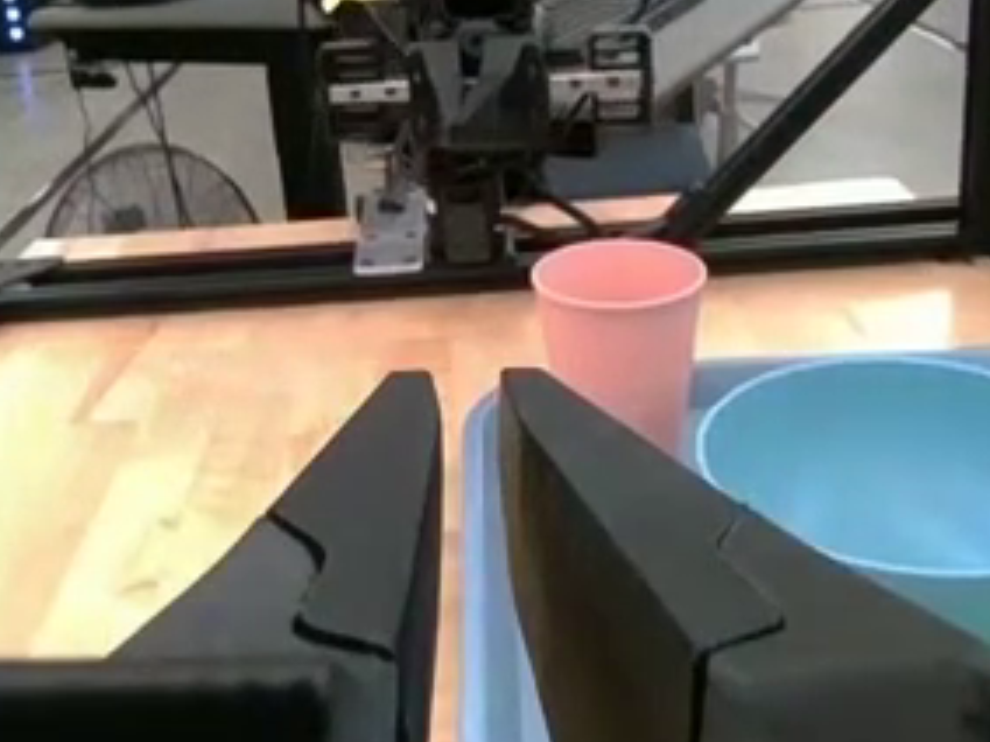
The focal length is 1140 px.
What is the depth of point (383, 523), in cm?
7.4
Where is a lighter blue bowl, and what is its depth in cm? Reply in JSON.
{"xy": [872, 481], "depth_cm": 49.1}
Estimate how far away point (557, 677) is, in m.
0.086
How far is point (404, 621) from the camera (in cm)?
6.4
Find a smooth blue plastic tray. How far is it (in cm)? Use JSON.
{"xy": [498, 687], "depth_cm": 43.8}
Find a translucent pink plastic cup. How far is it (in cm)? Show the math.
Location: (592, 271)
Edge pixels: (543, 331), (695, 352)
Apparent size = √((695 − 543)² + (352 − 331)²) = 153 px
Actual size ≈ 7.3 cm
Depth = focal length × actual size ÷ apparent size = 1140 × 7.3 ÷ 153 = 54.4 cm
